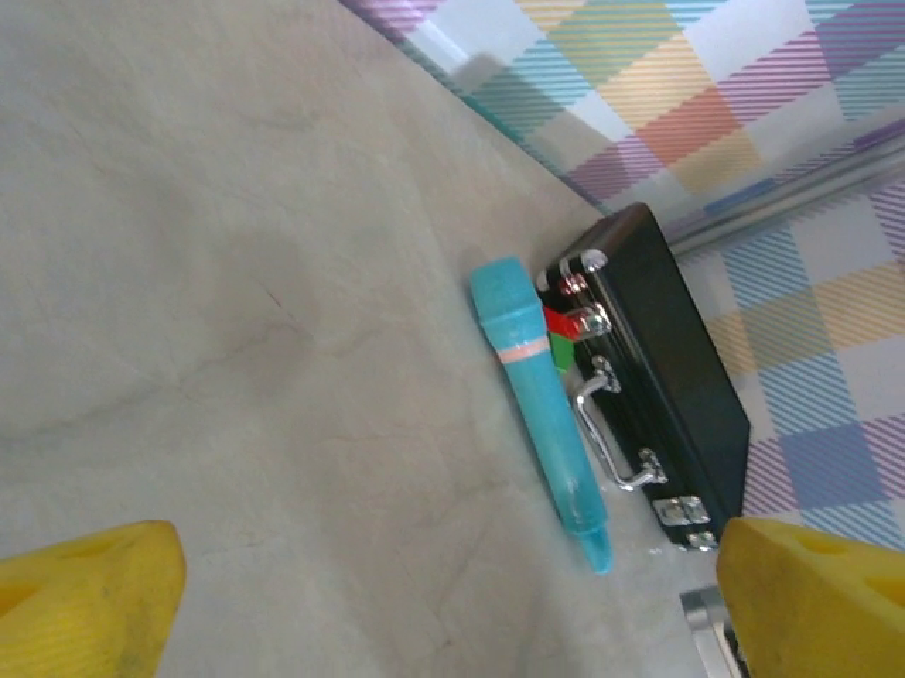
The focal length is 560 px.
Would you be wrong to say the black case at <665, 383> is in neither the centre nor the left of the picture?
no
If the turquoise cylinder at <545, 403> were slid right in the camera's view with the gripper held still, would the two get closer?
no
Would tapping the black case at <665, 383> from the right move it closer to the middle of the image?
yes
